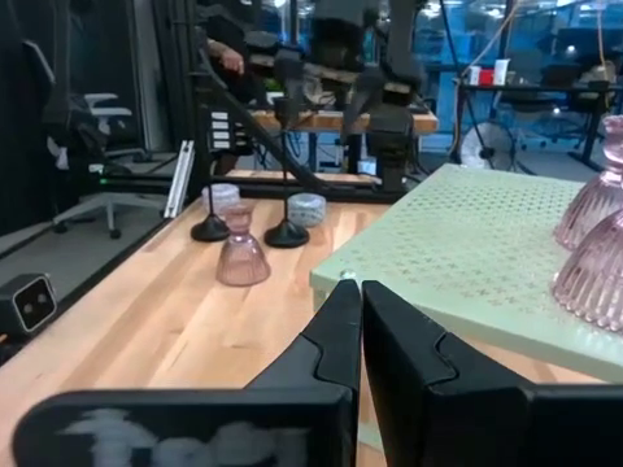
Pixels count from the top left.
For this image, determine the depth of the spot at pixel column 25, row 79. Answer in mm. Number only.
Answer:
2630
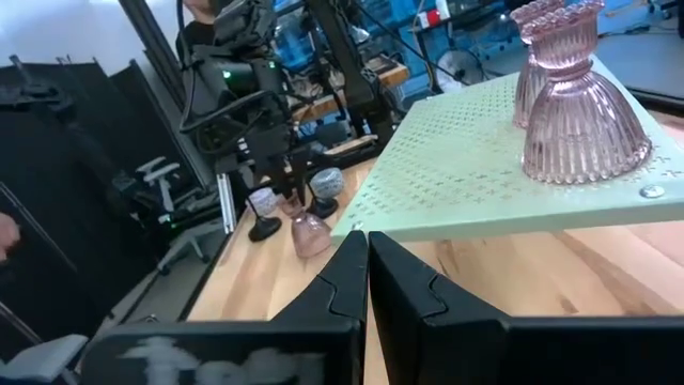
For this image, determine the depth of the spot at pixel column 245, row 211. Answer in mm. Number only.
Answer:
808
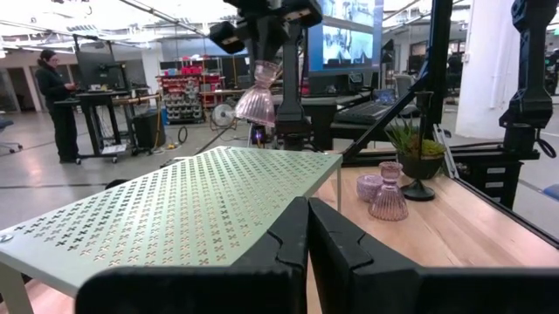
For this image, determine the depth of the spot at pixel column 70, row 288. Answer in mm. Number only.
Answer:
177
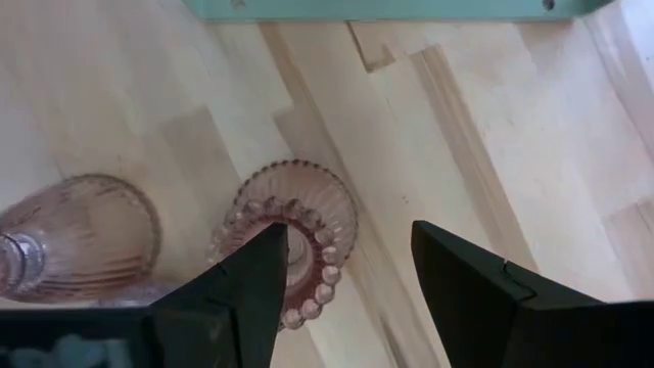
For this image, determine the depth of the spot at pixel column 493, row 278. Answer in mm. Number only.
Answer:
69
